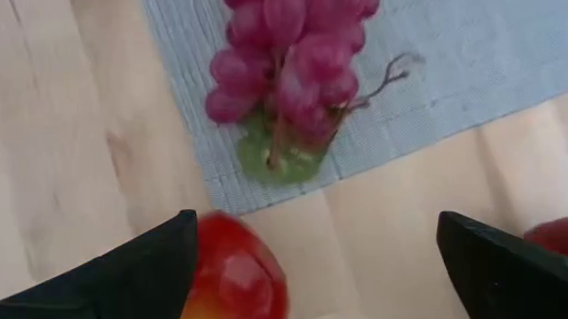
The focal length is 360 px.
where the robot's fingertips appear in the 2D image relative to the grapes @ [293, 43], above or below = Below.
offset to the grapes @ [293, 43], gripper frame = 1 centimetre left; 5 centimetres up; 5 centimetres forward.
